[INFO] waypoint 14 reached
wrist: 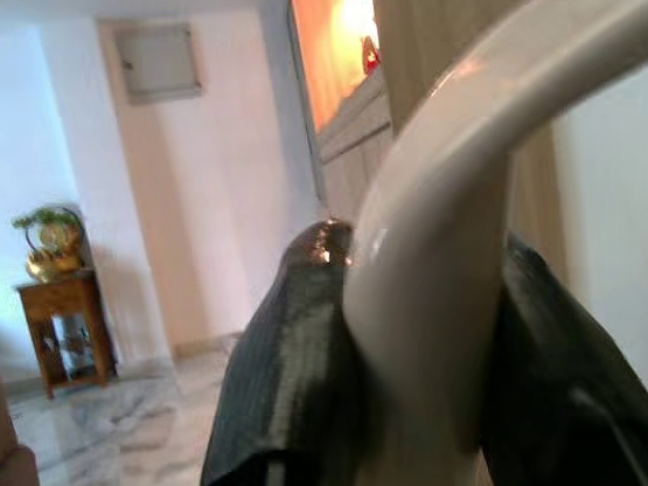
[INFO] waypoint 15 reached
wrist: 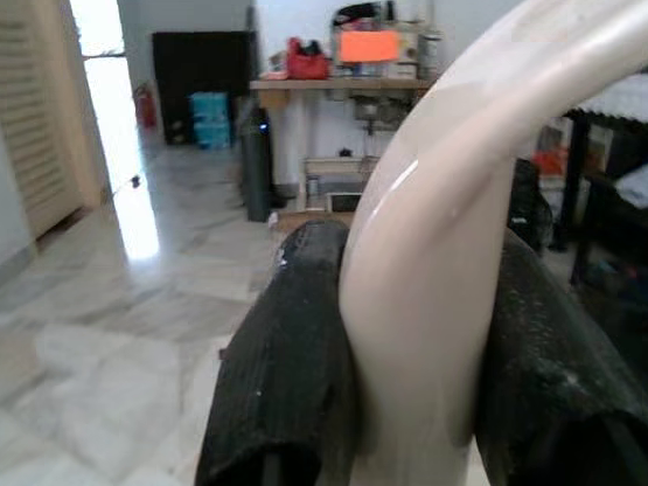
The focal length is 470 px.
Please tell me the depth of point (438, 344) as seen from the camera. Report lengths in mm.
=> About 62 millimeters.
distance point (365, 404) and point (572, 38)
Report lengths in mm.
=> About 70 millimeters.
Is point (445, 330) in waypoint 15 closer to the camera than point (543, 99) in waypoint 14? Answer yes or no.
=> Yes.
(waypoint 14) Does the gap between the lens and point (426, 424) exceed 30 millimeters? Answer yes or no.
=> Yes.
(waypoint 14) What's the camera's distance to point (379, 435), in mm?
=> About 71 millimeters.
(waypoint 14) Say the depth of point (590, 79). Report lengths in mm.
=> About 77 millimeters.
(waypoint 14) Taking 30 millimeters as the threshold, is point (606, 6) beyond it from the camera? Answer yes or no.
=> Yes.
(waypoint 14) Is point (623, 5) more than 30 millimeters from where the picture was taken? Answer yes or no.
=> Yes.
